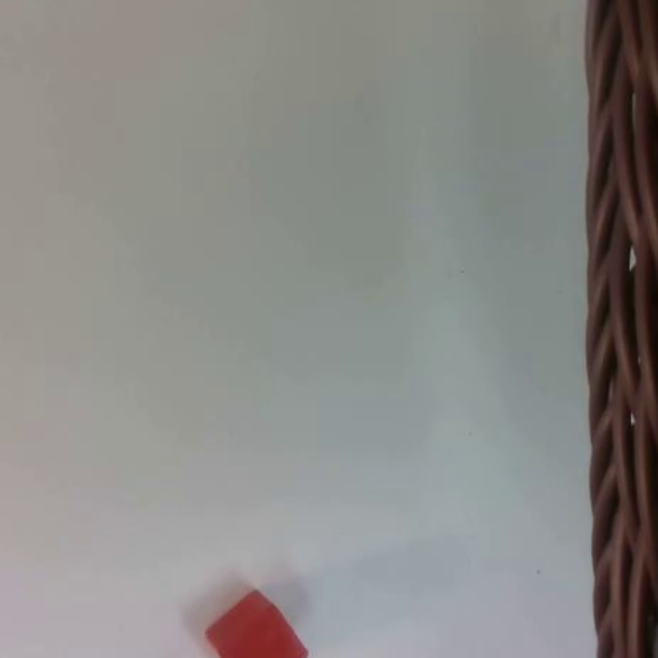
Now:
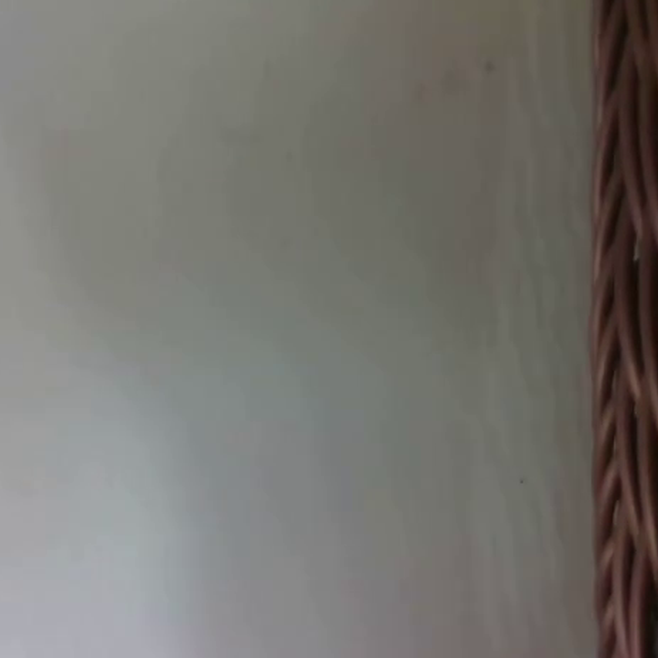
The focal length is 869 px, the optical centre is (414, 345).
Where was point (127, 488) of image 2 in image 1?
[323, 395]
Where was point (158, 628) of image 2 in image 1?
[324, 453]
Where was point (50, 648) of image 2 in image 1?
[288, 448]
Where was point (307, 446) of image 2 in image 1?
[385, 398]
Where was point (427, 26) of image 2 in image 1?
[442, 257]
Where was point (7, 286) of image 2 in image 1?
[302, 316]
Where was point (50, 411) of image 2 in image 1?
[305, 360]
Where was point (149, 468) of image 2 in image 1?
[331, 389]
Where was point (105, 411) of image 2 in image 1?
[321, 365]
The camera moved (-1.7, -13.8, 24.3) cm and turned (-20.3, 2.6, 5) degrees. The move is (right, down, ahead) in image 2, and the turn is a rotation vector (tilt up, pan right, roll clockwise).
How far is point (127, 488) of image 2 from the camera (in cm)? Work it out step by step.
In image 1: (323, 395)
Lens distortion: small
Corrected for the turn = (323, 395) rotated by (20.3, -2.6, -5) degrees = (269, 89)
Disparity in y = 89 − 488 = -399 px
Pixels from centre = 89 − 345 = -256 px
Depth = (focal length × move down − pixels from centre × move ahead) / disparity = (869 × (-13.8) − (-256) × 24.3) / (-399) = (-11992.2 − (-6220.8)) / (-399) = -5771.4 / (-399) = 14.5 cm
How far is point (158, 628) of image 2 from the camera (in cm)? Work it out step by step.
In image 1: (324, 453)
Lens distortion: small
Corrected for the turn = (324, 453) rotated by (20.3, -2.6, -5) degrees = (278, 151)
Disparity in y = 151 − 628 = -477 px
Pixels from centre = 151 − 345 = -194 px
Depth = (focal length × move down − pixels from centre × move ahead) / disparity = (869 × (-13.8) − (-194) × 24.3) / (-477) = (-11992.2 − (-4714.2)) / (-477) = -7278 / (-477) = 15.3 cm
